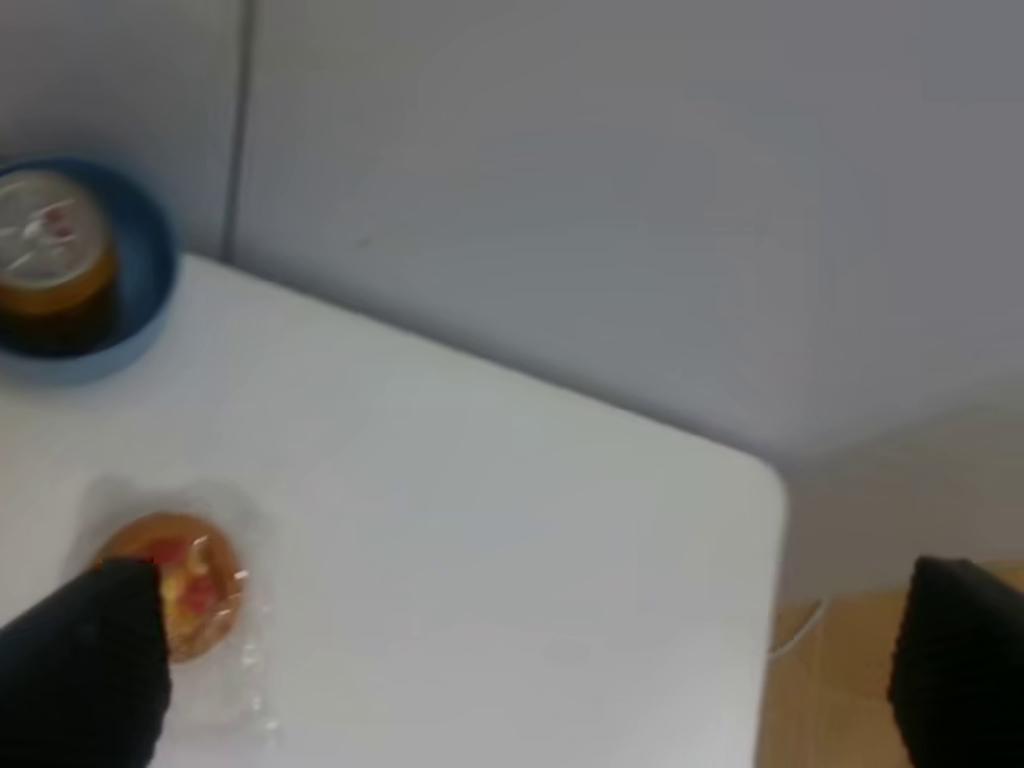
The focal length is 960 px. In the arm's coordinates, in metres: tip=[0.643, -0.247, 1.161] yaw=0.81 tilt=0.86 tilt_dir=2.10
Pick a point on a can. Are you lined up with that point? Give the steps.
Can: at (56, 264)
Spot straight below the gripper: below the picture
Offset right in the picture ≈ -0.124 m
Offset up in the picture ≈ 0.223 m
Picture right, in the arm's axes = (cos(yaw), sin(yaw)) = (cos(0.81), sin(0.81)) = (0.689, 0.724)
Picture up, in the arm's axes = (-sin(yaw), cos(yaw)) = (-0.724, 0.689)
Move = offset right × picture right + offset up × picture up = -0.124 × (0.689, 0.724) + 0.223 × (-0.724, 0.689) = (-0.247, 0.064) m
Goal = tip + move = (0.643, -0.247) + (-0.247, 0.064) = (0.396, -0.183) m
Distance to move = √((-0.247)² + 0.064²) = 0.255 m
Lined up (within 0.02 m)? 0.255 ≥ 0.02, so no
